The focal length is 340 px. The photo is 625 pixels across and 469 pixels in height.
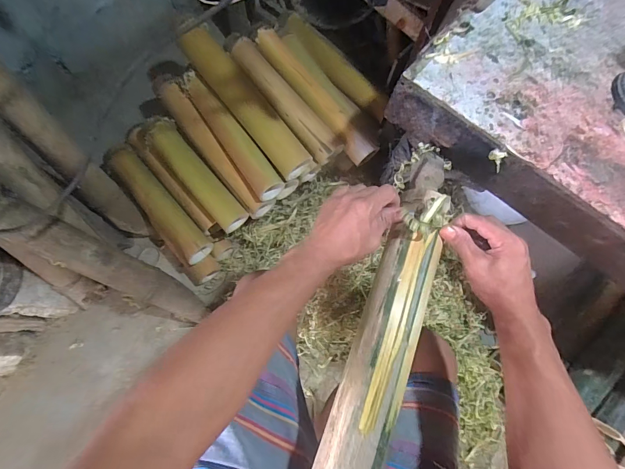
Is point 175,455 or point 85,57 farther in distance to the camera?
point 85,57

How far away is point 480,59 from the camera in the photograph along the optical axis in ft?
1.737

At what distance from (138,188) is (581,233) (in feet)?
2.891

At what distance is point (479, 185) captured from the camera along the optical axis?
0.598 m

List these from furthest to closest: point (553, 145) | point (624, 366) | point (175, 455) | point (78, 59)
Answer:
point (78, 59)
point (624, 366)
point (553, 145)
point (175, 455)

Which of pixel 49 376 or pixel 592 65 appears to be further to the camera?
pixel 49 376

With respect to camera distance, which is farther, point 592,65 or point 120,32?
point 120,32

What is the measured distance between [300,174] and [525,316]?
0.575 metres

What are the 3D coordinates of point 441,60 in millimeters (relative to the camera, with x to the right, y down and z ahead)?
(198, -266, 522)

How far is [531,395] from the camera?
13.01 inches

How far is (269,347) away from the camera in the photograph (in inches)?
12.92

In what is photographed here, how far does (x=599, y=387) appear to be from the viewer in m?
0.744

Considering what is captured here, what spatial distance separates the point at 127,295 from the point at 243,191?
0.339 m

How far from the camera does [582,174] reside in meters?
0.479

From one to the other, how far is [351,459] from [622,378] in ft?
2.562

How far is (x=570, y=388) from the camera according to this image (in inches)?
12.90

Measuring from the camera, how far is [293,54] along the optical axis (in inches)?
33.29

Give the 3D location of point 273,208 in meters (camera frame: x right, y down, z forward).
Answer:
(-0.103, -0.069, 0.908)

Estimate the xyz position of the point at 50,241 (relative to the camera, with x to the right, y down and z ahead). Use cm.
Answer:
(-46.6, 1.3, 60.7)

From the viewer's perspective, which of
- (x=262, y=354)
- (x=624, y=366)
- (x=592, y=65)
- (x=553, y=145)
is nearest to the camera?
(x=262, y=354)

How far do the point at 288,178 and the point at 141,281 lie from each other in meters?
0.395

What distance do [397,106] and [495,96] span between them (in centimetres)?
14.6

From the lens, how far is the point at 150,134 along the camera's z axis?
816 millimetres
